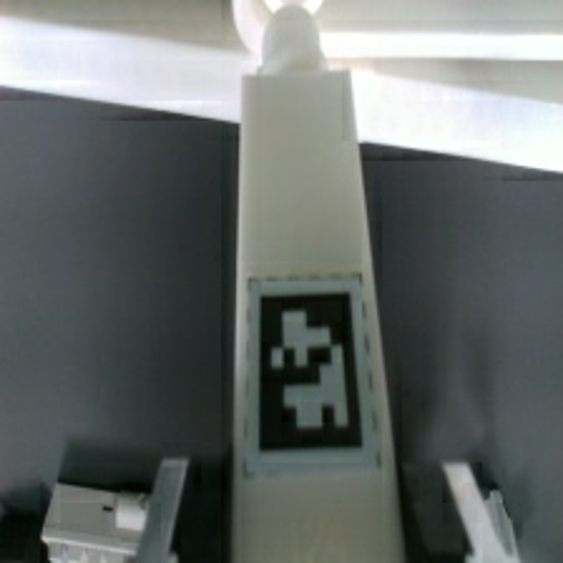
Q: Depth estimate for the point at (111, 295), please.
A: about 29.0 cm
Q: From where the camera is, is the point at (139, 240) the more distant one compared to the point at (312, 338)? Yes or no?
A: yes
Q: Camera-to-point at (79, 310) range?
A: about 29.9 cm
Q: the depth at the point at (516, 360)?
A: about 29.5 cm
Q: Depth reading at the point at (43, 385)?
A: about 34.2 cm
